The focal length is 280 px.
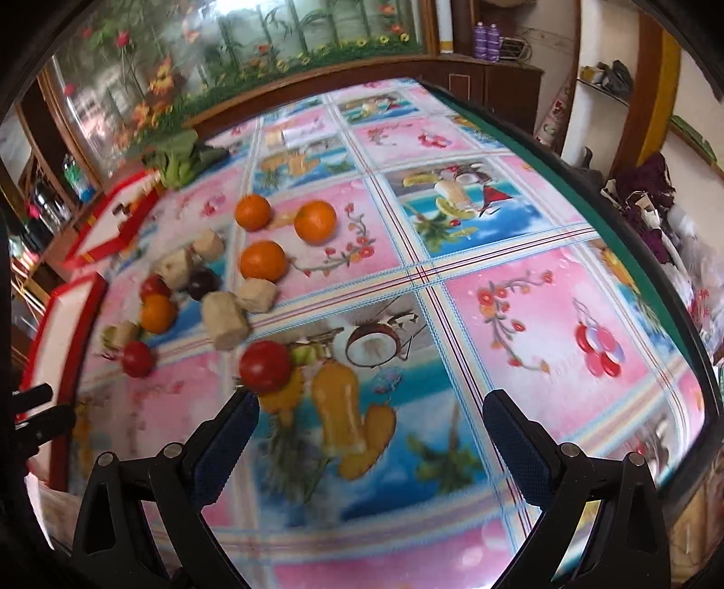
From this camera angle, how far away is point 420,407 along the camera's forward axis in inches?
5.71

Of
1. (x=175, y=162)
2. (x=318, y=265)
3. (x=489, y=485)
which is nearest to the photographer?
(x=489, y=485)

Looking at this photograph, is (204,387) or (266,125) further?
(266,125)

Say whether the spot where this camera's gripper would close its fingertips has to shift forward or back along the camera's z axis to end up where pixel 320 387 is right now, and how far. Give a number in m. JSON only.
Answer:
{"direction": "forward", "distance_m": 0.031}

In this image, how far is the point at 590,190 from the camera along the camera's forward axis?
0.690 feet

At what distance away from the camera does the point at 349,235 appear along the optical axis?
0.224 m

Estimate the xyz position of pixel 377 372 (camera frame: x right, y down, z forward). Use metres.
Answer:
(0.004, 0.035, 0.160)

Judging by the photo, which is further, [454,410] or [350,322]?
[350,322]

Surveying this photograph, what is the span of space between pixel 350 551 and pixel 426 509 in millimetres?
45

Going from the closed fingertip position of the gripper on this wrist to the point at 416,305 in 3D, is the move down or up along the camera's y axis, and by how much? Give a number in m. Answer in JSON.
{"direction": "up", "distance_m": 0.041}

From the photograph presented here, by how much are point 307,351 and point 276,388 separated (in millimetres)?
31

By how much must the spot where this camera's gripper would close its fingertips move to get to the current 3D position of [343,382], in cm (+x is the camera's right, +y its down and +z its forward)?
(-1.6, 0.5, 3.1)

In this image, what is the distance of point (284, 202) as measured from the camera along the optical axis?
0.264 metres

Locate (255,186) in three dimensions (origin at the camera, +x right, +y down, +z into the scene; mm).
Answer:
(-139, -153, 296)

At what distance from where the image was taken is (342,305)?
18.9cm

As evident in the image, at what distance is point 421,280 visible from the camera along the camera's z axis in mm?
190

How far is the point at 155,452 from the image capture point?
0.143m

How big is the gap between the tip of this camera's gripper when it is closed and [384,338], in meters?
0.047

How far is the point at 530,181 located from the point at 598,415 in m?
0.239

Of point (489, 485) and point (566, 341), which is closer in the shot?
point (489, 485)

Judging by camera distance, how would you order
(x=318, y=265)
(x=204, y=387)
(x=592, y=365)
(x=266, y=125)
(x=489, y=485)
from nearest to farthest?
(x=489, y=485)
(x=592, y=365)
(x=204, y=387)
(x=318, y=265)
(x=266, y=125)

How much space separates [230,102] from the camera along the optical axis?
839mm

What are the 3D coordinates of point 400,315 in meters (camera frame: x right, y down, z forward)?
(0.020, 0.002, 0.179)

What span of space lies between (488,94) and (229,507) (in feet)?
5.249

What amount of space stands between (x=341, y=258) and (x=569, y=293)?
177 mm

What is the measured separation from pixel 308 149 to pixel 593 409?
1.363 feet

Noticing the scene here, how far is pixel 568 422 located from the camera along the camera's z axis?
0.120 metres
